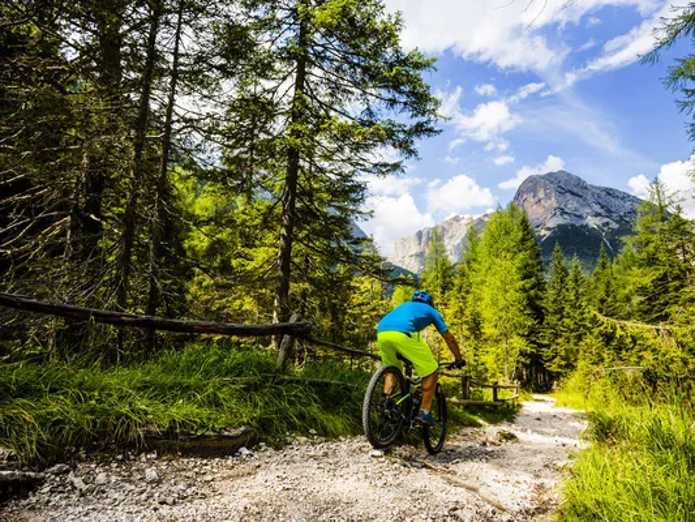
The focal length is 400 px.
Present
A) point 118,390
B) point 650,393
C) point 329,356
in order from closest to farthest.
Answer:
point 118,390
point 650,393
point 329,356

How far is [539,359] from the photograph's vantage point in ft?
130

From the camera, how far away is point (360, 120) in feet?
36.6

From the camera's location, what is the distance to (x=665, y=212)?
2564 cm

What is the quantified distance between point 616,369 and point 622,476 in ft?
18.7

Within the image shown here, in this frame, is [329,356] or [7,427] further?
[329,356]

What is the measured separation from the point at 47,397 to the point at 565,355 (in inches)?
1510

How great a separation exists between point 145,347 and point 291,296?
6.19m

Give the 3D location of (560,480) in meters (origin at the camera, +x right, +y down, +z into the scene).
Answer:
(2.53, 2.62, 4.68)

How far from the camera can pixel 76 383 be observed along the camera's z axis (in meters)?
4.20

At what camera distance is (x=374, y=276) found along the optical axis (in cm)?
1180

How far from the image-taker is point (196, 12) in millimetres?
7943

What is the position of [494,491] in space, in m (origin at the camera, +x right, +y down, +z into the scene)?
(1.60, 2.50, 4.28)

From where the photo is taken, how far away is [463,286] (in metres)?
44.0

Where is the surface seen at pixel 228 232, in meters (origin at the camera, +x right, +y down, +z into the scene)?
(-3.55, -0.84, 12.01)

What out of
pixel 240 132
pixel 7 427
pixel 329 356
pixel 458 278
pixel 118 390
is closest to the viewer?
pixel 7 427

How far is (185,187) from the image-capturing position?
1955 cm

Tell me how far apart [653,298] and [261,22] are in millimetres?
28545

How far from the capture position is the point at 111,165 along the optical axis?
7.36 metres

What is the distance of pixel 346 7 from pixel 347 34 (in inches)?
52.2

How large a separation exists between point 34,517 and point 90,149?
18.8 feet

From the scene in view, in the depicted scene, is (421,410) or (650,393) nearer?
(421,410)

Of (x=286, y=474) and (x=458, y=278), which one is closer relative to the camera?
(x=286, y=474)
